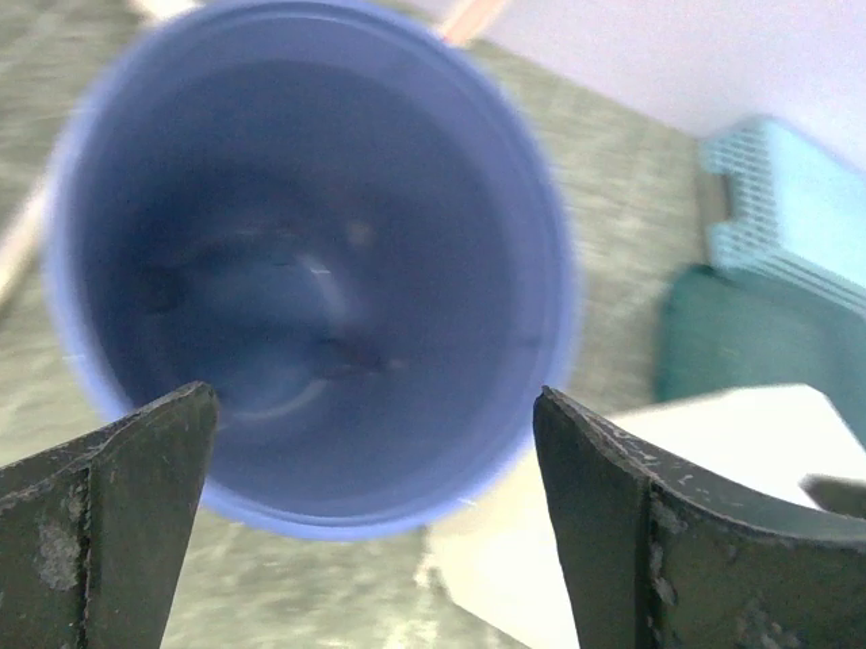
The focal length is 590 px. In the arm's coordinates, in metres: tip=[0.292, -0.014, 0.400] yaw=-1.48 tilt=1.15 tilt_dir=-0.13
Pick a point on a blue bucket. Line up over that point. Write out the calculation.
Blue bucket: at (311, 253)
Going straight down, the gripper lands at: (181, 431)
Offset right in the picture ~ 0.083 m
Offset up in the picture ~ 0.147 m
Picture right, in the arm's axes = (cos(yaw), sin(yaw)) = (cos(-1.48), sin(-1.48)) = (0.091, -0.996)
Picture up, in the arm's axes = (-sin(yaw), cos(yaw)) = (0.996, 0.091)
Move = offset right * picture right + offset up * picture up = 0.083 * (0.091, -0.996) + 0.147 * (0.996, 0.091) = (0.154, -0.069) m
New position = tip + move = (0.292, -0.014) + (0.154, -0.069) = (0.446, -0.083) m
Distance to move = sqrt(0.154**2 + (-0.069)**2) = 0.169 m
Already lined up (within 0.02 m)? 0.169 >= 0.02, so no
